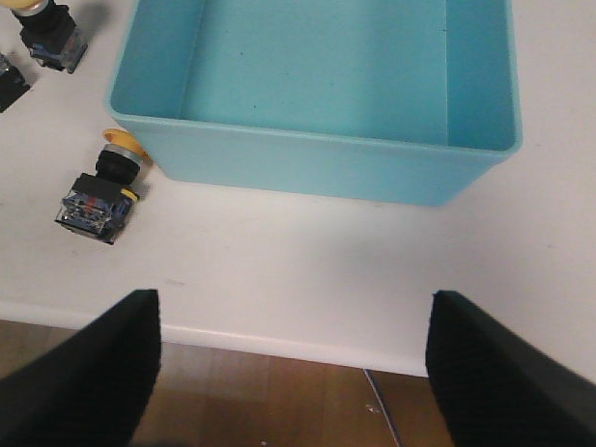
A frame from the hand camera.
Depth ordering question: pixel <452, 293> in front of pixel <537, 415> relative to the camera? True or false? false
What distance is pixel <76, 348> from the camera at? Reply in plain English. That's 8.5 cm.
Can you tell how far pixel <99, 25> is from the camera? Reply in plain English. It's 42.8 cm away.
What's the camera depth reading for pixel <31, 214>? Reply in plain English. That's 36.4 cm.
How much distance separates the camera from pixel <204, 78>? Reply in plain English. About 39.8 cm from the camera.
